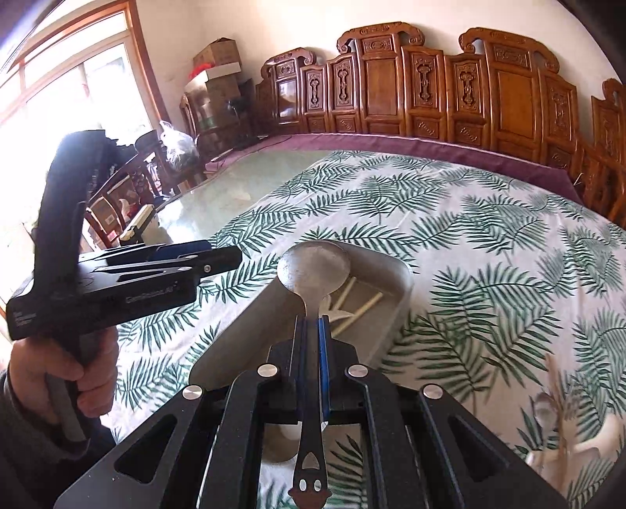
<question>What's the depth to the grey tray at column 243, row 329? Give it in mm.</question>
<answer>Around 217 mm</answer>
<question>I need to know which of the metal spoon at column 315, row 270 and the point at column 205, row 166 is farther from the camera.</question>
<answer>The point at column 205, row 166</answer>
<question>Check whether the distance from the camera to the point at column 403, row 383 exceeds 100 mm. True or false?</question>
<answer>True</answer>
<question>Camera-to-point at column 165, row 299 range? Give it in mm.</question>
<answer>Around 107 mm</answer>
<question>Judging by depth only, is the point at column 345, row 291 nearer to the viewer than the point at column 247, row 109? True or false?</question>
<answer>True</answer>
